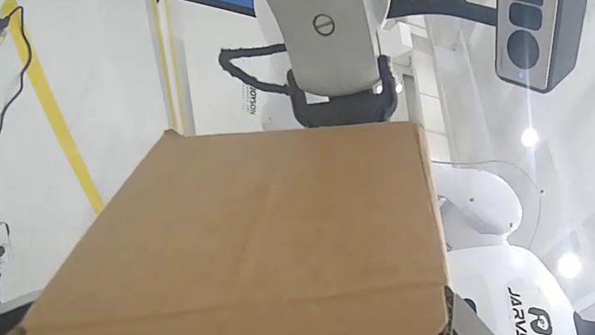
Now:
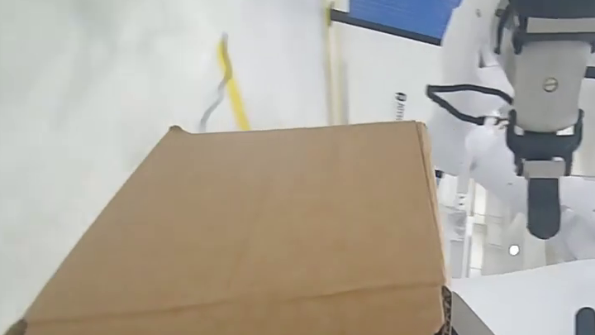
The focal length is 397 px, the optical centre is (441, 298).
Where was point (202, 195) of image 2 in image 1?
moved
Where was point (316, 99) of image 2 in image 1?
[150, 84]
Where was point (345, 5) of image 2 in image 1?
out of view
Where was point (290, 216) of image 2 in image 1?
moved
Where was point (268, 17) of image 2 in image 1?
out of view
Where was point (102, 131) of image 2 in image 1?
out of view
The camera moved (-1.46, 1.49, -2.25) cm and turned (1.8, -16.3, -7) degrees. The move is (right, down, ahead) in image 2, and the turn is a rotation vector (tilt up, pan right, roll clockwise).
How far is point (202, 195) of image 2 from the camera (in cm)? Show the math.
Match in image 1: it moved, so can't triangulate
Depth by eye ≈ 8.0 cm
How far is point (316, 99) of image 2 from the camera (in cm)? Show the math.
Match in image 1: (150, 84)
Lens distortion: too large to triangulate
Depth by eye ≈ 311.1 cm
